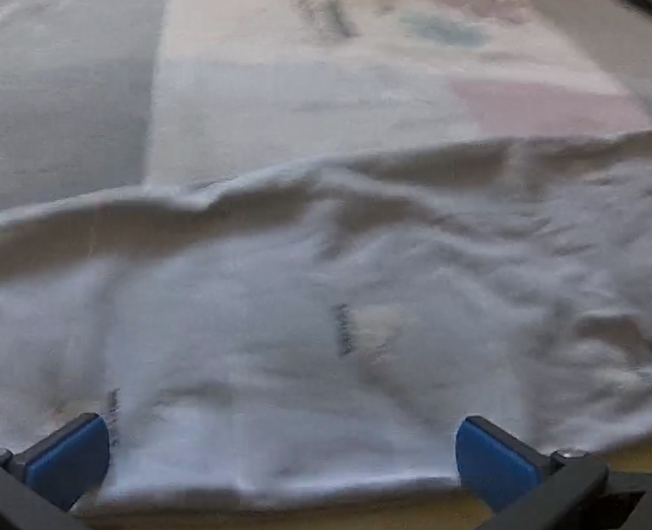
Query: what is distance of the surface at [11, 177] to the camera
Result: ~0.212 m
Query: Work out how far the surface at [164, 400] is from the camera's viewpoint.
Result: ~0.150 m
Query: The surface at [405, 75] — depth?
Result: ~0.314 m
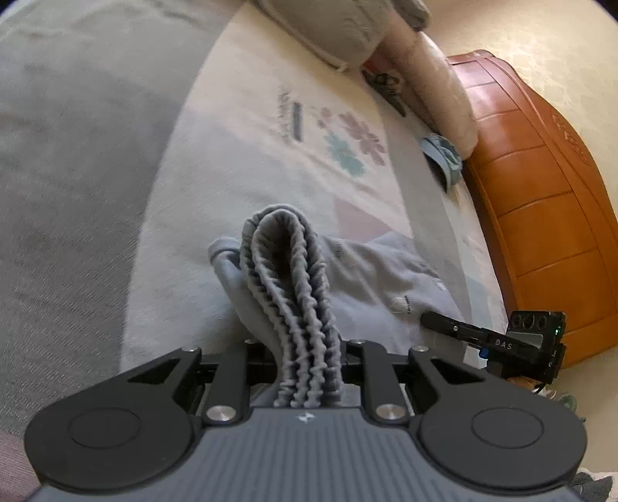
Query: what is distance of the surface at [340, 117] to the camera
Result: ~0.386 m
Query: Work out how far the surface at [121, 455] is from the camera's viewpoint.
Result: ~0.040 m
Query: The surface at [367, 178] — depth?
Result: ~0.366 m
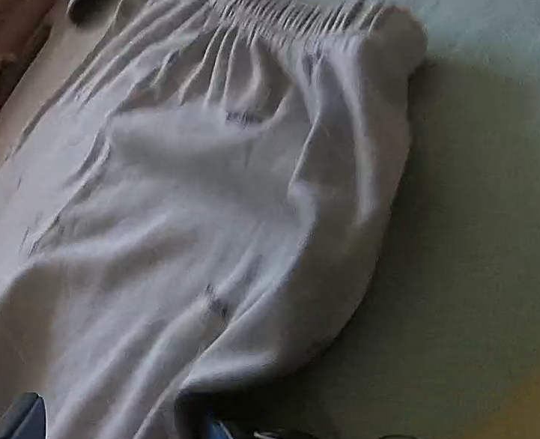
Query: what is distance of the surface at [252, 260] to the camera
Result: ~0.172 m
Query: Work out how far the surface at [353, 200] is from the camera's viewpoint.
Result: ~0.131 m
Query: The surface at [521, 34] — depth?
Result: ~0.136 m
